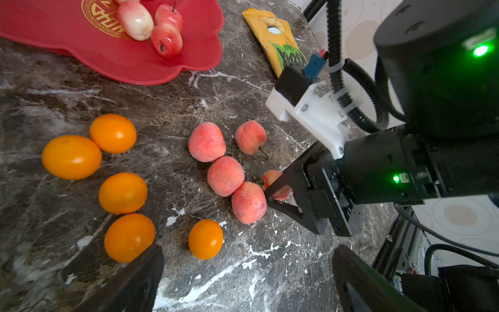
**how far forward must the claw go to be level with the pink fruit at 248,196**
8.7 cm.

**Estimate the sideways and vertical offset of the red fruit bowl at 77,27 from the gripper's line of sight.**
Left: 18.0 cm / up: 11.8 cm.

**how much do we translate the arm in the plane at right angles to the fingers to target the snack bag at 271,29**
Right: 5.5 cm / up: 14.7 cm.

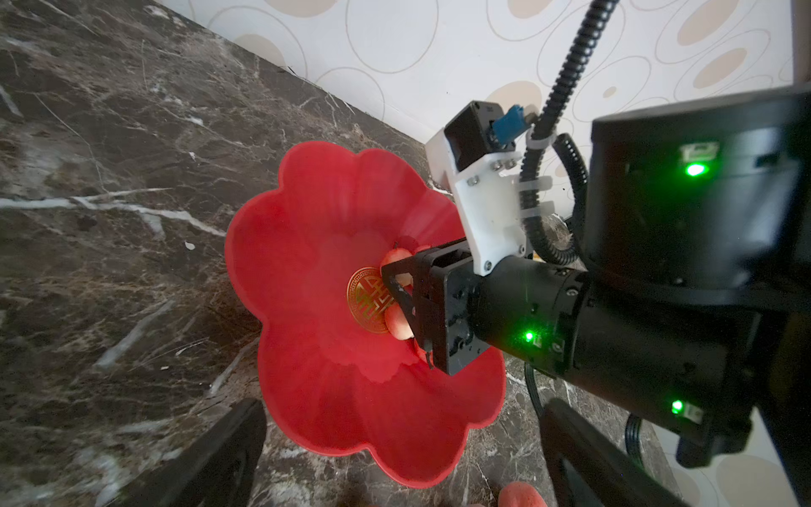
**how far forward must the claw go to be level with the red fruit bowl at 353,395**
7.6 cm.

